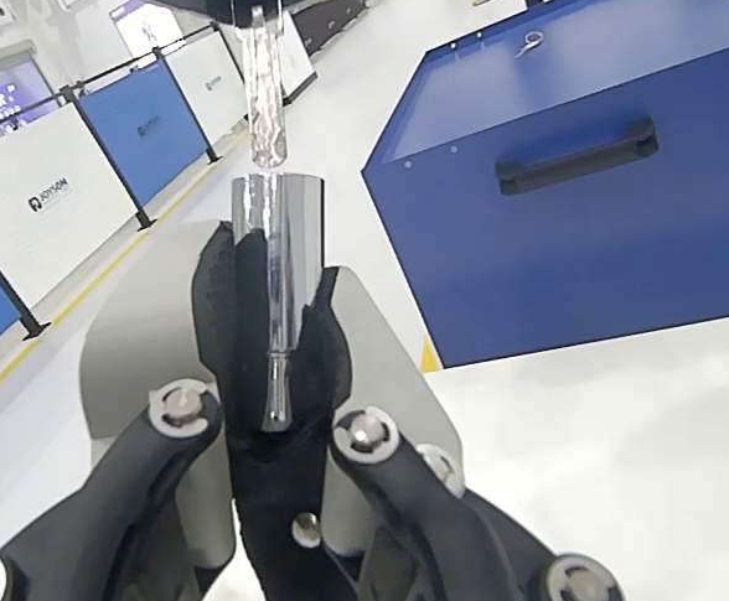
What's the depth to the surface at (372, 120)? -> The surface at (372, 120) sits about 4.313 metres away.
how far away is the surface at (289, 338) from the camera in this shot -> The surface at (289, 338) sits about 0.118 metres away.
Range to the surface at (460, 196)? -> Depth: 0.635 metres.
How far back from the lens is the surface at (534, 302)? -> The depth is 0.677 metres.
